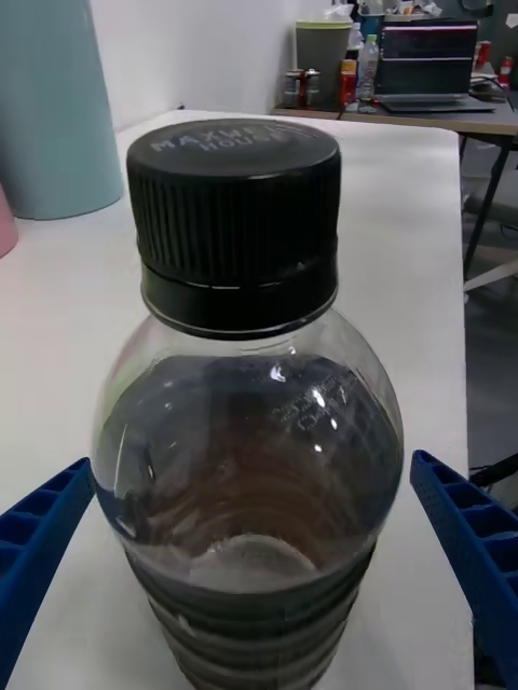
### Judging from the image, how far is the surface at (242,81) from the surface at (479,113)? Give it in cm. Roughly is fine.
83 centimetres.

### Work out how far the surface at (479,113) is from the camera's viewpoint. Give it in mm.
1429 millimetres.

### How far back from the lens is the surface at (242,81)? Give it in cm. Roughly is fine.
122 centimetres.

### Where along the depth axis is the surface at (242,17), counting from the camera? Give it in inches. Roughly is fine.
45 inches.

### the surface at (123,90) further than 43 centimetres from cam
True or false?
True.

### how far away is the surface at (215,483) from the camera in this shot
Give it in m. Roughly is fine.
0.07 metres.

